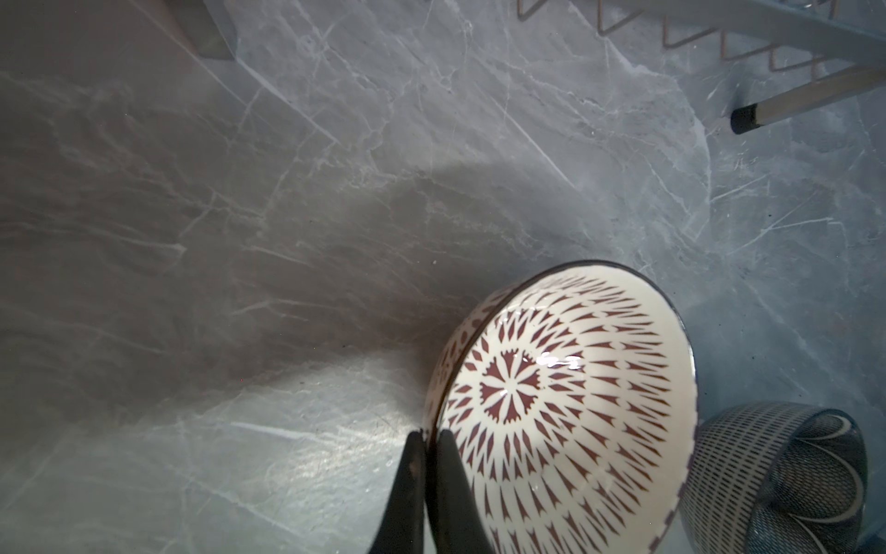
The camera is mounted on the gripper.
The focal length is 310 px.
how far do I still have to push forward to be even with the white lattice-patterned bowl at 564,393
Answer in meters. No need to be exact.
0.04

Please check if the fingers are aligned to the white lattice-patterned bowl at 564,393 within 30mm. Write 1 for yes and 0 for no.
0

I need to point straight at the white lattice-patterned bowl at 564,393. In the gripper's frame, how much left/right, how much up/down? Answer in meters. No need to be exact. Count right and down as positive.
0.06, 0.02

